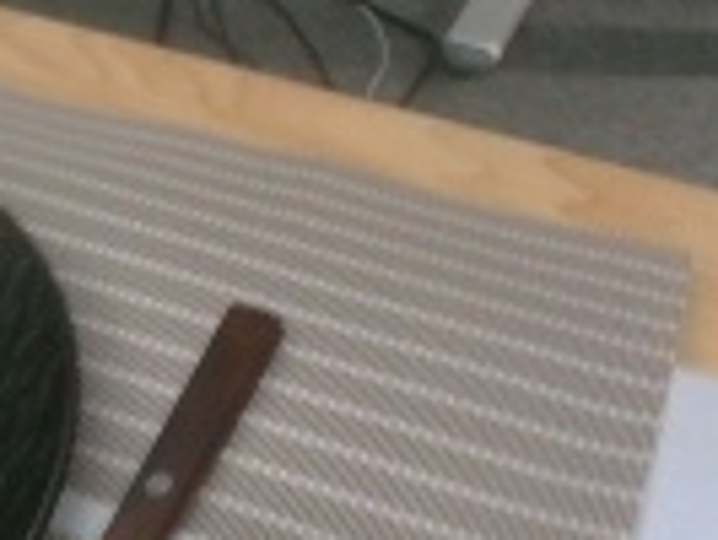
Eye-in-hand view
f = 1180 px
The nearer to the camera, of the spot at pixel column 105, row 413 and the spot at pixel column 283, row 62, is the spot at pixel column 105, row 413.
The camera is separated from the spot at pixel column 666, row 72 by one thousand four hundred eighty-two millimetres.
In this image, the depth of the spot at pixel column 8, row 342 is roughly two hundred eighty-three millimetres.
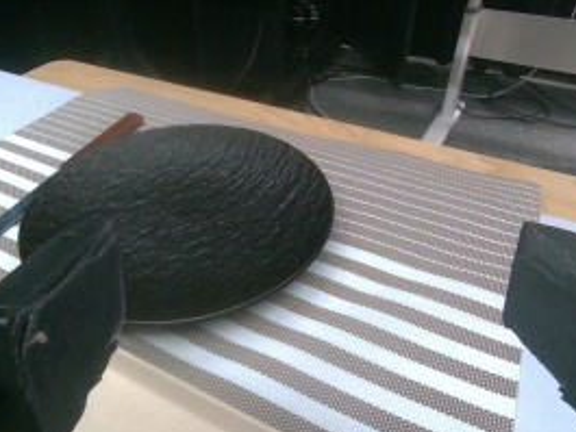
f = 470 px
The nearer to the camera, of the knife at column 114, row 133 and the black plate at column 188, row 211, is the black plate.
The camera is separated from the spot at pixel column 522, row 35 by one thousand four hundred ninety-one millimetres.
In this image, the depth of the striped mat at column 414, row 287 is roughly two hundred ninety-four millimetres.
